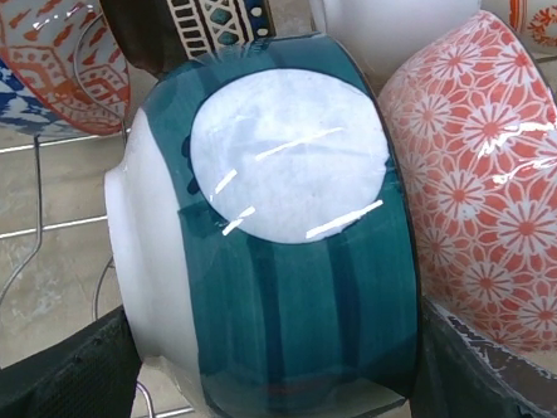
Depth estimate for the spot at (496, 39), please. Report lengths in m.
0.138 m
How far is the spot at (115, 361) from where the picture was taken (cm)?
12.1 cm
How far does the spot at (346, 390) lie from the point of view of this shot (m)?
0.111 m
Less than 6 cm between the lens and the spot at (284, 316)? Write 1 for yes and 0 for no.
0
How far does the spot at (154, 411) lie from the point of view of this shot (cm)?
23.5 cm
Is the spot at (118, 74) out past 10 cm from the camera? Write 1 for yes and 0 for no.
1
